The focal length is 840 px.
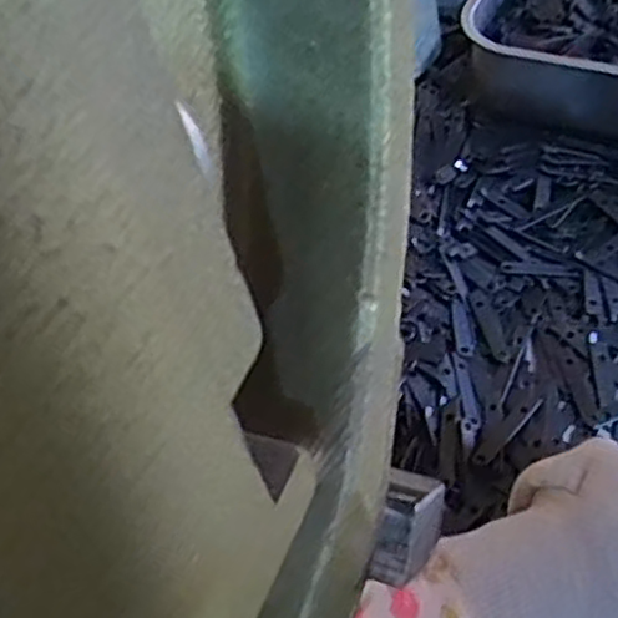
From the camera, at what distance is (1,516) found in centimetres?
7.9

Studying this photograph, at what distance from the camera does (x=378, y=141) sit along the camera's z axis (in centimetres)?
14.9

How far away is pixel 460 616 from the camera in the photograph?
264mm

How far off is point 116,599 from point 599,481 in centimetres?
22.9

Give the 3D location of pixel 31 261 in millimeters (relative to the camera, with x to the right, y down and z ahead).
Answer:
(-25, -4, 78)

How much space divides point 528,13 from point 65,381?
539 mm

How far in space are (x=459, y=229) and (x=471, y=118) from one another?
10.2 cm

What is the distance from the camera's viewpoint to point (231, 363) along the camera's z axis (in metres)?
0.119

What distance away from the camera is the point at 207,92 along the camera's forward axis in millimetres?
149

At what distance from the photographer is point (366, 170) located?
151mm

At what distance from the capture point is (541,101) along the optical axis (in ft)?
1.728

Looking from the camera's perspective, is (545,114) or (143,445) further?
(545,114)

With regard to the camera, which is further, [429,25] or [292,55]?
[429,25]

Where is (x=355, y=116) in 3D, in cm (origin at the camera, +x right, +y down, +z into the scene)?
(0.8, -3.2, 14.8)

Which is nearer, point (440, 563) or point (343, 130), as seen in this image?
point (343, 130)

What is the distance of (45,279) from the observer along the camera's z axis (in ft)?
0.264

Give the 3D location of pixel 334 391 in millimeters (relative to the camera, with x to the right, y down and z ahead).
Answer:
(5, 16, 162)

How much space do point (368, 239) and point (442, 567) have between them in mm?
162

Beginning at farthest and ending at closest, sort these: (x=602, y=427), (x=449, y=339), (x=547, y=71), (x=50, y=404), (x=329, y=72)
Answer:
(x=547, y=71), (x=449, y=339), (x=602, y=427), (x=329, y=72), (x=50, y=404)

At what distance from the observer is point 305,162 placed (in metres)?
0.156

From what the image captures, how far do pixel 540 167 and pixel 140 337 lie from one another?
463mm

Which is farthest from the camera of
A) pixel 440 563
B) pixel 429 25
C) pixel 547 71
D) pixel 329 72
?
pixel 429 25

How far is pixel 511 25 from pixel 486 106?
0.051m
